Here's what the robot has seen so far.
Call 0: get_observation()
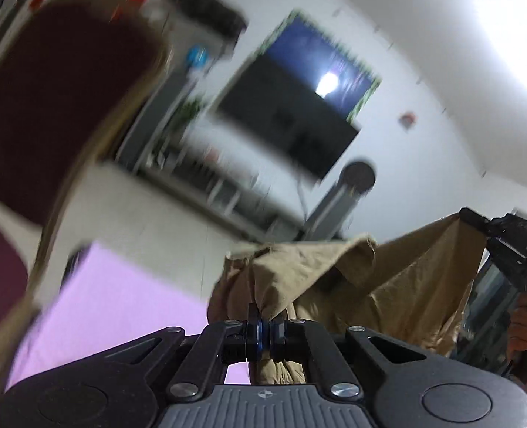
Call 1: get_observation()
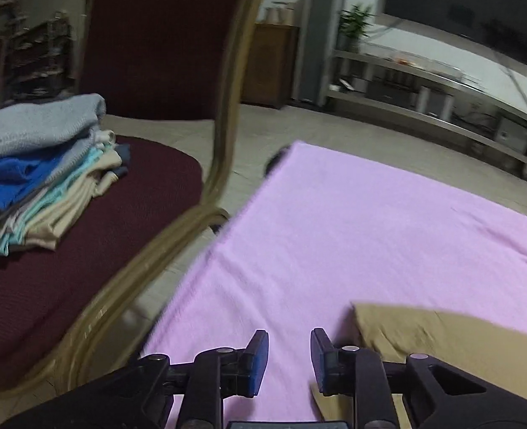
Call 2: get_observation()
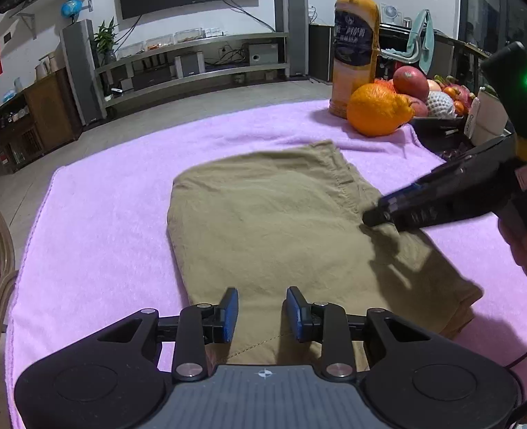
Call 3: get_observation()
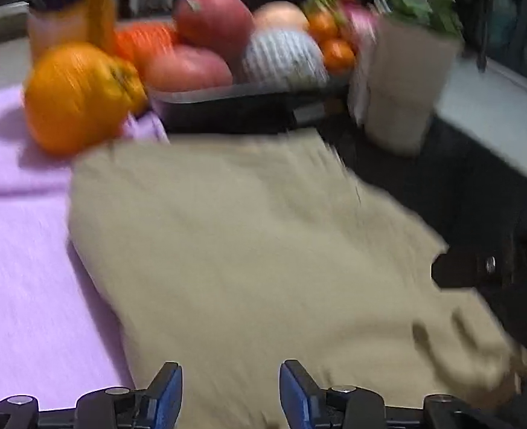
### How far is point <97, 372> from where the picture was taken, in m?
Roughly 0.20 metres

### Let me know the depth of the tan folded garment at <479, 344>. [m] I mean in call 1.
Roughly 0.19 metres

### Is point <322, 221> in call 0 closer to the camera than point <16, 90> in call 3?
No

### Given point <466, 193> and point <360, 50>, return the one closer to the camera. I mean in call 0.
Point <360, 50>

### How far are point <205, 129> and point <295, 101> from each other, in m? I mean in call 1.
Roughly 0.87 metres

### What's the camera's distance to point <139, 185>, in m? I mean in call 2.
Roughly 0.33 metres

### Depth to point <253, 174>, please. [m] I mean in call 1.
Roughly 1.34 metres

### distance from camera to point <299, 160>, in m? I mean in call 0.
Roughly 2.62 metres

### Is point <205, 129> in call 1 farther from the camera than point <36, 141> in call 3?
Yes

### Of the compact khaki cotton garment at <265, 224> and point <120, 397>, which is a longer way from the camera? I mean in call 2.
The compact khaki cotton garment at <265, 224>

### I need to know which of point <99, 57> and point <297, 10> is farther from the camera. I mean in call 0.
Point <297, 10>

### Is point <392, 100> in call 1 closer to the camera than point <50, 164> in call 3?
No

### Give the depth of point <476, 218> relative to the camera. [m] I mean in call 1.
Roughly 0.42 metres

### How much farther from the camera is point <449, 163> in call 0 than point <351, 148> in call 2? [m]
2.46 metres

